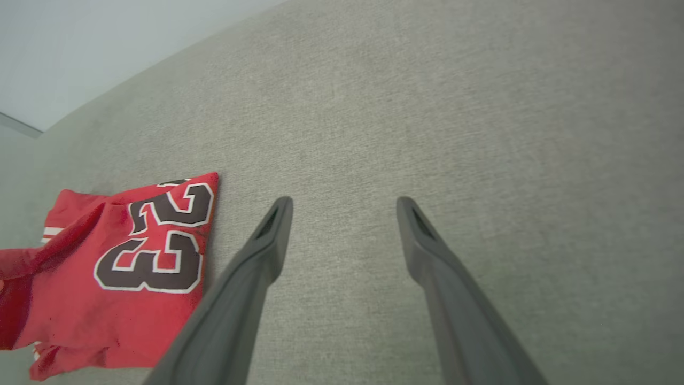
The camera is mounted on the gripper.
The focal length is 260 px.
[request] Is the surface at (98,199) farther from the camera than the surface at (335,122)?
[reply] yes
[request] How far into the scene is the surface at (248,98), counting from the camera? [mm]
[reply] ~263 millimeters
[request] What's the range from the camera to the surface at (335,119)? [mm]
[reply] ~211 millimeters
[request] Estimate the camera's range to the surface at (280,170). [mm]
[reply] ~209 millimeters
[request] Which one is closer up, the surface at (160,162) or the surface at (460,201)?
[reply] the surface at (460,201)
